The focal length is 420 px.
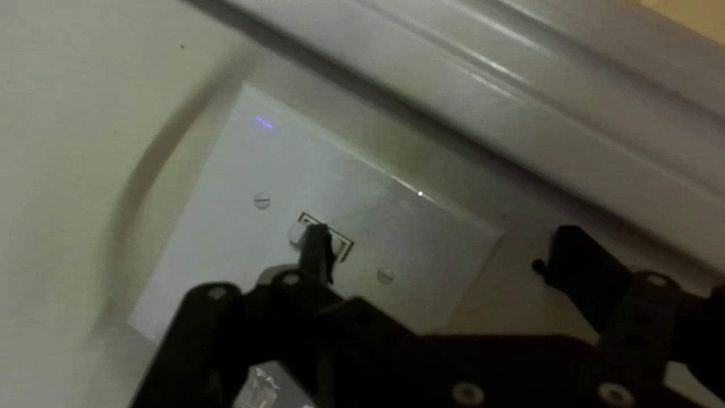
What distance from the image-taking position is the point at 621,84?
0.469 feet

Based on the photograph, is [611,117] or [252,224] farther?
[252,224]

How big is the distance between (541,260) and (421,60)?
0.089 meters

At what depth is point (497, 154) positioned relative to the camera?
162 millimetres

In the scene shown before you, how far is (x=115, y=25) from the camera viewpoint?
184 millimetres

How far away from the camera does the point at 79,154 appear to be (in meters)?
0.192

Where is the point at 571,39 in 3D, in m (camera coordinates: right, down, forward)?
(0.072, -0.058, 0.145)

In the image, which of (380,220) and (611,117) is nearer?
(611,117)

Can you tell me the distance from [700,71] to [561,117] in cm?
4.6

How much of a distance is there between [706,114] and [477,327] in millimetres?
109

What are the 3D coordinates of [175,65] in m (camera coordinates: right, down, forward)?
(-0.082, -0.061, 0.181)

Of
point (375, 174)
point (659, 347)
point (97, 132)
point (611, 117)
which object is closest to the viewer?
point (659, 347)

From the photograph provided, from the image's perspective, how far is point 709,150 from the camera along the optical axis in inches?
5.53

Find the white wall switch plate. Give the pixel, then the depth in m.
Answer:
(408, 232), 0.169 m

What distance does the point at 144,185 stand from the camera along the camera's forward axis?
18.8cm

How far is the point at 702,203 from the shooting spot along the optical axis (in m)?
0.141

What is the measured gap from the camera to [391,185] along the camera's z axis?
16.9 centimetres

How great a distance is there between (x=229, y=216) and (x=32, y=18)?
0.428 feet
